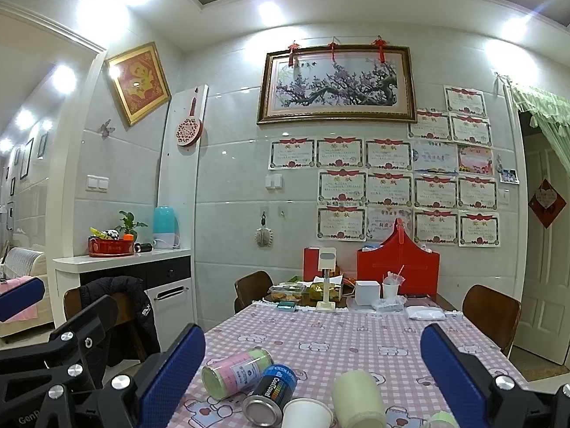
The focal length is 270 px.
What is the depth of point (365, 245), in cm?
148.1
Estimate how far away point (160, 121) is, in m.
1.612
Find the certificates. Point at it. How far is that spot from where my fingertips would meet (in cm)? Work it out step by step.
Where the fingertips would meet: at (313, 323), depth ≈ 12.9 cm
Certificates: at (383, 178), depth ≈ 143.7 cm
Forward = object depth − fingertip depth = 143.7 − 12.9 = 130.8 cm
Right of the fingertips ≈ 40.1 cm
Down from the fingertips ≈ -43.0 cm
Distance = √(forward² + right² + down²) = √(130.8² + 40.1² + (-43.0)²) = 143.4 cm
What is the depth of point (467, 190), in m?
1.341
